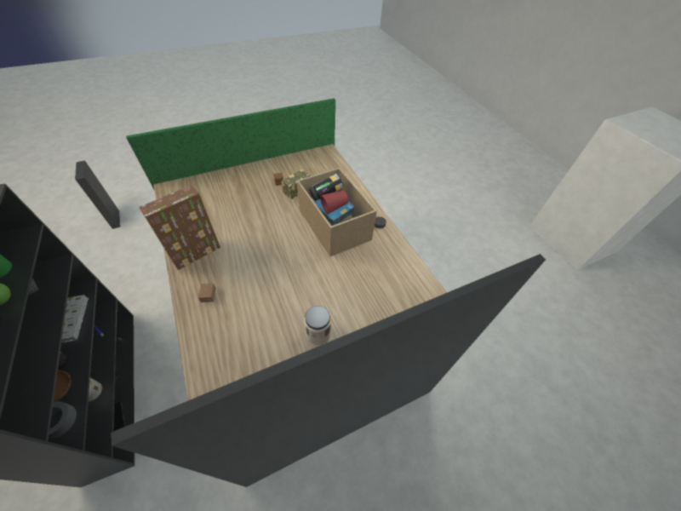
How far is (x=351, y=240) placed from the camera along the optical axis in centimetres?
128.5

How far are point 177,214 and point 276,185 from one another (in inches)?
22.45

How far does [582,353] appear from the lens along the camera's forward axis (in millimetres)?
1824

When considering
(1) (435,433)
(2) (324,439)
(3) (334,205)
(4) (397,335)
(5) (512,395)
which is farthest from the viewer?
(5) (512,395)

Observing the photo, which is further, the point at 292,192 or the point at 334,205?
the point at 292,192

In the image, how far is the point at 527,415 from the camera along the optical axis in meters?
1.607

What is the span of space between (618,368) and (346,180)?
182.8cm

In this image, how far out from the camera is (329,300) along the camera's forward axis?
1170mm

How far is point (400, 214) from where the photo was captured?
2.479m

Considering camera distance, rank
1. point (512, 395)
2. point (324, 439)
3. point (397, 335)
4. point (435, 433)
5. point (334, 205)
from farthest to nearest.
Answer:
point (512, 395) > point (435, 433) > point (324, 439) > point (334, 205) > point (397, 335)

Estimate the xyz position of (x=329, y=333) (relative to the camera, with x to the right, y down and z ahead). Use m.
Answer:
(-0.037, 0.251, 1.035)

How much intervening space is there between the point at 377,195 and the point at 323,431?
1.854 meters

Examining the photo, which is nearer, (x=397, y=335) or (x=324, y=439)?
(x=397, y=335)

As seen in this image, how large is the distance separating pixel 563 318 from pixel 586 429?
2.059 feet

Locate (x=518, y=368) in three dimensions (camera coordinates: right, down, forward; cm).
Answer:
(97.6, 61.7, 175.5)

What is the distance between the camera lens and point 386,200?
8.435 feet

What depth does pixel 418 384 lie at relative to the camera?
1328mm

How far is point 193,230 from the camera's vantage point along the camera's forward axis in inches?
45.70

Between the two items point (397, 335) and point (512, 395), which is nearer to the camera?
point (397, 335)

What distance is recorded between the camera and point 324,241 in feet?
4.212

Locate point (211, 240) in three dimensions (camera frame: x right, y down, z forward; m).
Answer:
(-0.502, -0.058, 1.248)

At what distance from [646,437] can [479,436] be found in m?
0.825

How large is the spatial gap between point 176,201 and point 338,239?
0.573 meters
